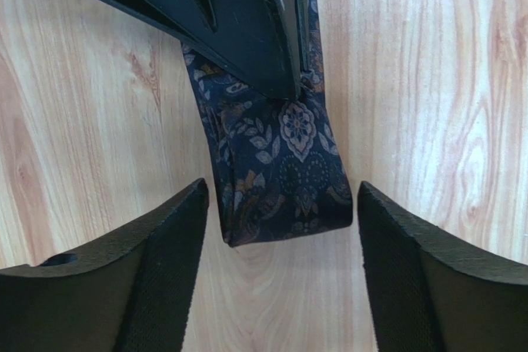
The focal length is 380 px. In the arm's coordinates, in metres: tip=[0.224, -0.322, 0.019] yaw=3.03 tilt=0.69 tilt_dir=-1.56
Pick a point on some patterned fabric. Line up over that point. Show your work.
Patterned fabric: pixel (282, 185)
Where the gripper would land: (282, 192)
Offset right in the image ≈ 0.002 m
Offset up in the image ≈ 0.006 m
Image right, in the arm's axes = (cos(yaw), sin(yaw)) = (cos(3.03), sin(3.03)) = (-0.994, 0.111)
Image up, in the arm's axes = (-sin(yaw), cos(yaw)) = (-0.111, -0.994)
Move = offset right × image right + offset up × image up = 0.002 × (-0.994, 0.111) + 0.006 × (-0.111, -0.994) = (-0.003, -0.006) m
New position = tip + move = (0.224, -0.322) + (-0.003, -0.006) = (0.221, -0.328) m
Distance to move = √((-0.003)² + (-0.006)²) = 0.007 m
Lined up to begin with (within 0.02 m)? 0.007 < 0.02, so yes
